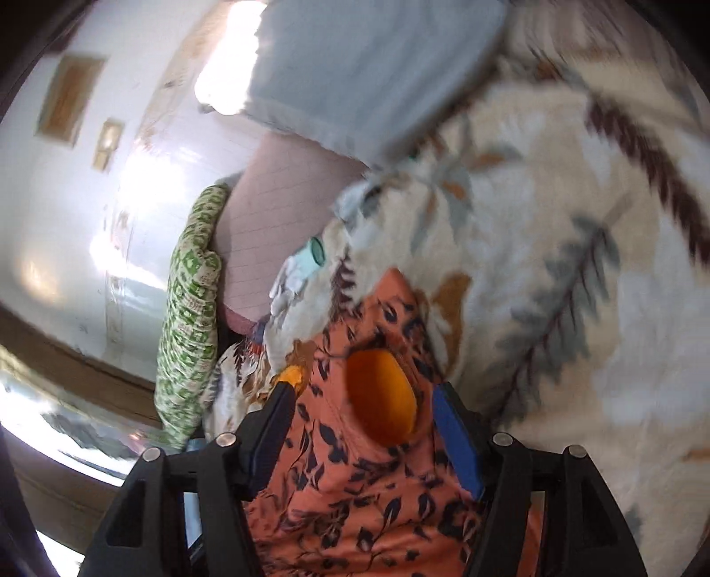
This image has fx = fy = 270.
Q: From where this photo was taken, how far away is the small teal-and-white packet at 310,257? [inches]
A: 17.9 in
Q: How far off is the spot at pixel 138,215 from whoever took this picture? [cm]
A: 63.4 cm
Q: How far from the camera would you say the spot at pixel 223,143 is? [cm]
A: 57.6 cm
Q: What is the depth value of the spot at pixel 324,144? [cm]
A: 30.6 cm
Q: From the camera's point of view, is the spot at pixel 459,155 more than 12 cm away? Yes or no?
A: yes
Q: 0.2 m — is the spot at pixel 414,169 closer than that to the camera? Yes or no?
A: no
